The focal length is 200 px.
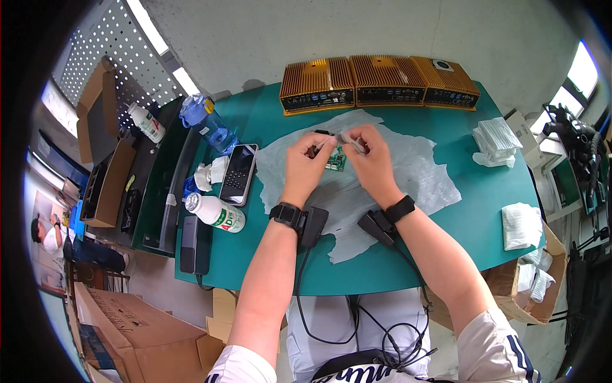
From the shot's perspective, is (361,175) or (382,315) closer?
(361,175)

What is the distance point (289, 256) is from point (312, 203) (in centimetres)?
11.5

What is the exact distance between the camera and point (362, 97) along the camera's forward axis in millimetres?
439

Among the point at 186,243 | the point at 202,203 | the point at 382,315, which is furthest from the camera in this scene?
the point at 382,315

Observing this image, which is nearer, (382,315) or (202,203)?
(202,203)

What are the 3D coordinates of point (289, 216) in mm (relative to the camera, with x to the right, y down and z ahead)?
(-58, 28, 321)

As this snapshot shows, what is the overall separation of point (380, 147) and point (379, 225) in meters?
0.126

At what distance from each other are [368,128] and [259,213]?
265mm

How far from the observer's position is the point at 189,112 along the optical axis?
0.308 meters

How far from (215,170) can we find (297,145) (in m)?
0.252

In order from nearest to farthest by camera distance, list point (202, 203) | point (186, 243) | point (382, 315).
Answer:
point (202, 203)
point (186, 243)
point (382, 315)

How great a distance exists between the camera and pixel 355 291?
31.5 cm

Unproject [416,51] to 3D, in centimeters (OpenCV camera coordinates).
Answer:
(27.4, -44.4, 41.5)

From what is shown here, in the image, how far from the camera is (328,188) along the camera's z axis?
0.391 meters

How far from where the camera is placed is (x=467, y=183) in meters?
0.347

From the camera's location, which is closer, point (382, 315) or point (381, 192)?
point (381, 192)

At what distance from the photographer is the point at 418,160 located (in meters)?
0.375

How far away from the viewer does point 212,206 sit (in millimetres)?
287

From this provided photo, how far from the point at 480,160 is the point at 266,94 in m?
0.618

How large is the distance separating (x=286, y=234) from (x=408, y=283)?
231 mm

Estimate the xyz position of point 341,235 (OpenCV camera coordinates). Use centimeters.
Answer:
(3.0, 6.5, 34.6)

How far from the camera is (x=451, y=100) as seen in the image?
1.328 ft

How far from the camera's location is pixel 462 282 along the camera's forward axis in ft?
0.763
